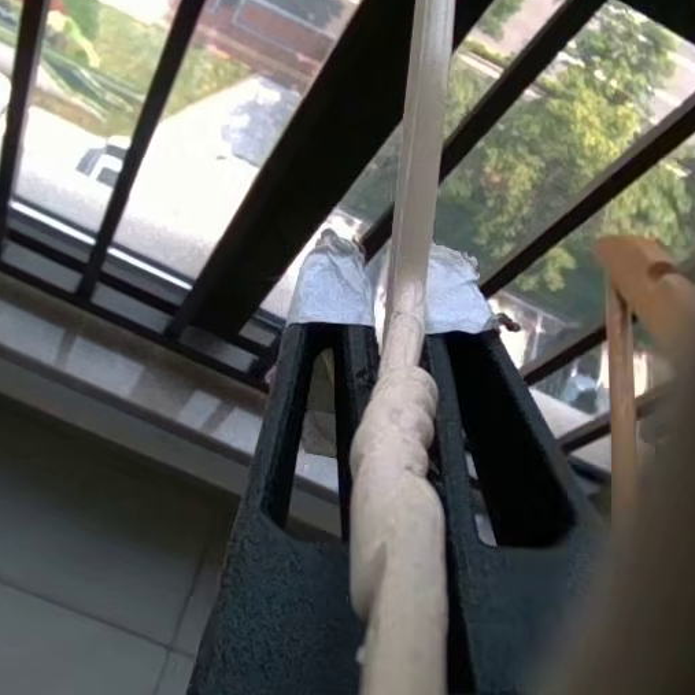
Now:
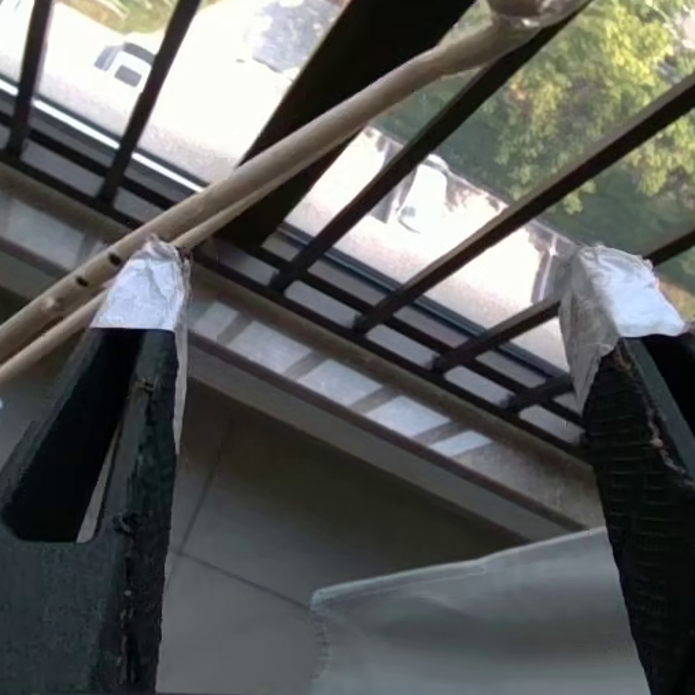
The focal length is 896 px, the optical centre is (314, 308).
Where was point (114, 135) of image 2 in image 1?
[90, 231]
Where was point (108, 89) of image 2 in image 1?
[86, 188]
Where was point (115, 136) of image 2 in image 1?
[91, 232]
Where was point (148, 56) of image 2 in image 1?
[125, 154]
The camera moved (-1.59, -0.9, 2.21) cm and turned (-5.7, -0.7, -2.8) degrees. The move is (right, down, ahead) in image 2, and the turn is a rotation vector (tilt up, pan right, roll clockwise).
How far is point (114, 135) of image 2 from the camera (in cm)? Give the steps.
Same point in image 1: (90, 231)
Lens distortion: small
Corrected for the turn = (90, 231) rotated by (5.7, 0.7, 2.8) degrees = (105, 130)
Disparity in x = 105 − 114 = -9 px, too small to triangulate
Depth by eye ≈ 114.4 cm
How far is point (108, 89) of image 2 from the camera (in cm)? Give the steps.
Same point in image 1: (86, 188)
Lens distortion: small
Corrected for the turn = (86, 188) rotated by (5.7, 0.7, 2.8) degrees = (102, 85)
Disparity in x = 102 − 108 = -6 px, too small to triangulate
Depth by eye ≈ 105.6 cm
